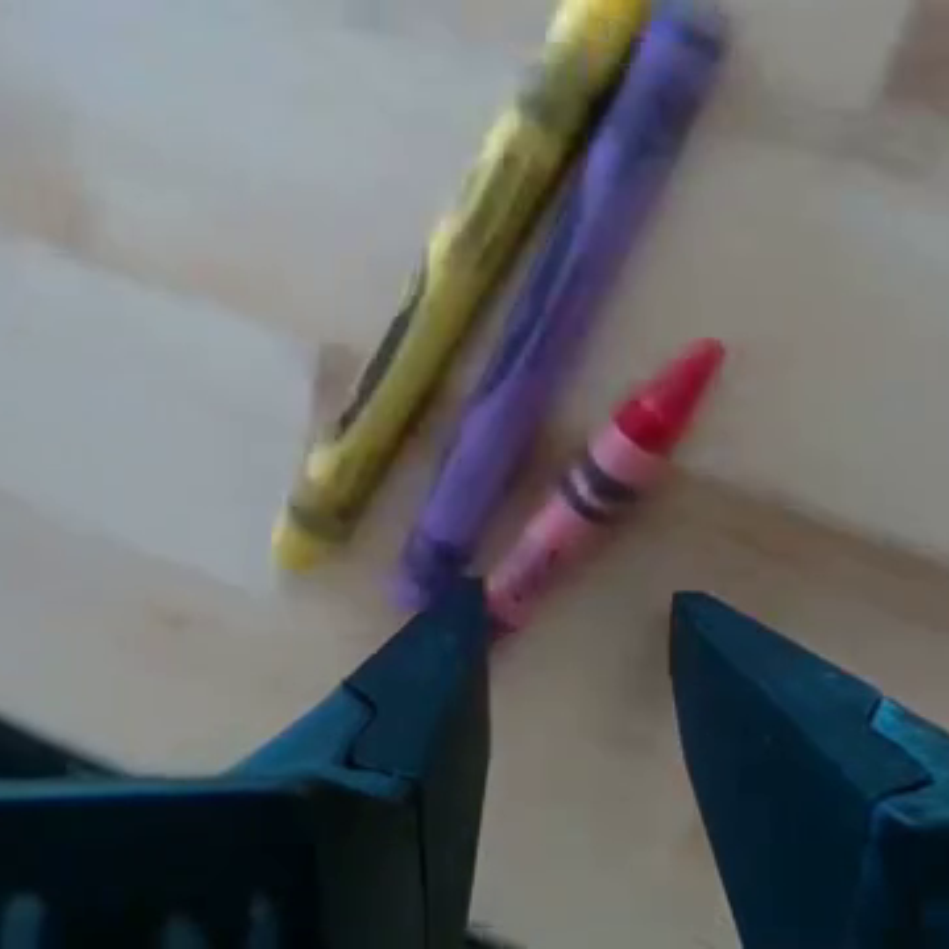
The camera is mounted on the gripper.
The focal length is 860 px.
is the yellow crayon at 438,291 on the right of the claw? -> no
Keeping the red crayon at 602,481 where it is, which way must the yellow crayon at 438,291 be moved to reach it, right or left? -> right
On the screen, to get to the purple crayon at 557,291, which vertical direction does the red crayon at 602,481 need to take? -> up
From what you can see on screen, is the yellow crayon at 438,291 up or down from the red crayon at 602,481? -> up
